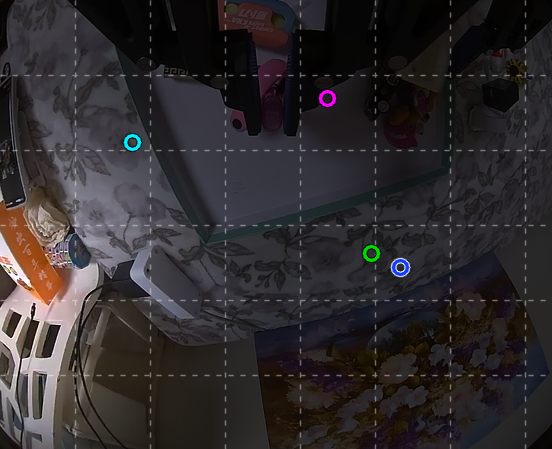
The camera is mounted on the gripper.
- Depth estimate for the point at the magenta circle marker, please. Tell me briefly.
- The camera is 0.192 metres from the point at the magenta circle marker.
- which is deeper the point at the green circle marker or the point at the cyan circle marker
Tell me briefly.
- Probably the point at the green circle marker.
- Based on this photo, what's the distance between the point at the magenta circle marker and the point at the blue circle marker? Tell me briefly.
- Somewhere around 0.305 metres.
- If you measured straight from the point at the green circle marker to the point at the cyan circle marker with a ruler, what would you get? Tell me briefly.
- Estimated: 0.334 metres.
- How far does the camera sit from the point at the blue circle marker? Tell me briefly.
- Estimated at 0.365 metres.
